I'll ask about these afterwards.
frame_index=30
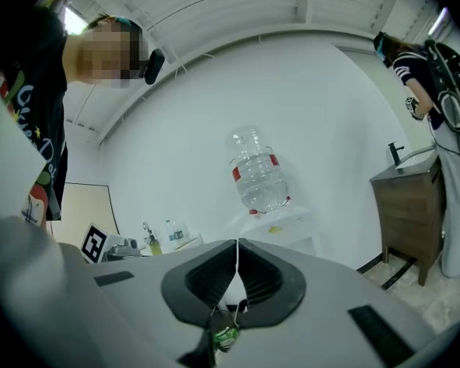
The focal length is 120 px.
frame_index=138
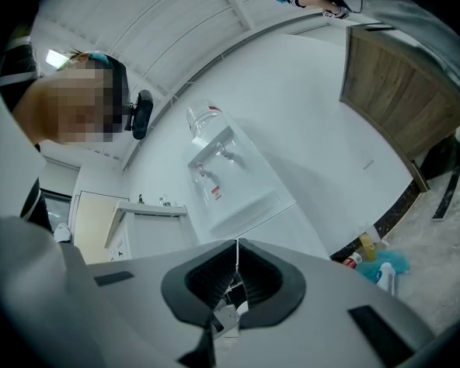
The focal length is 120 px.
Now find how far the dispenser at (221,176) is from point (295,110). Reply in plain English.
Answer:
approx 0.673 meters
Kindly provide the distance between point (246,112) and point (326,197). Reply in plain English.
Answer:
About 0.809 meters apart.
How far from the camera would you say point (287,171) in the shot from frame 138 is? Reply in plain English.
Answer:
Somewhere near 0.588 meters.
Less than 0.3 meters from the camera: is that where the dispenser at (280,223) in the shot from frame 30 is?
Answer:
nope
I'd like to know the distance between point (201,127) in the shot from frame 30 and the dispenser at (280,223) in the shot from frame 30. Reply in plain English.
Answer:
The distance is about 0.992 meters.
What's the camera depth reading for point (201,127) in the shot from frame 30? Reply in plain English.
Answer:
The camera is 0.990 meters from point (201,127) in the shot from frame 30.
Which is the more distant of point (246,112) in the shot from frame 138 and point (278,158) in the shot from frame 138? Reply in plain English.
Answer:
It would be point (246,112) in the shot from frame 138.
